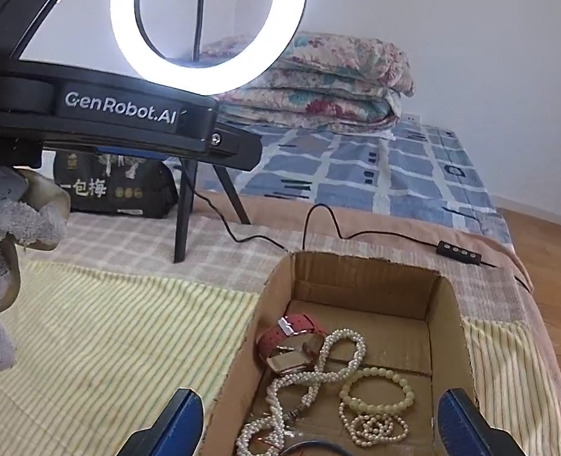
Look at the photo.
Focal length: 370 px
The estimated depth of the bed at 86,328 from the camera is 36.1 centimetres.
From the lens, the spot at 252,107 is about 118.8 centimetres away.
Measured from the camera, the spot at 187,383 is 30.3 centimetres away.
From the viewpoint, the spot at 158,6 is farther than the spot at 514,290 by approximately 58.0 centimetres.
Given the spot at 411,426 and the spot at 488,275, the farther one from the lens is the spot at 488,275.
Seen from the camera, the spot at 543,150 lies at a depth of 136.1 centimetres.
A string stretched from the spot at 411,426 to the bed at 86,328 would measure 34.2 centimetres.
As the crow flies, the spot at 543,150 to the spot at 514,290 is 135.7 centimetres.
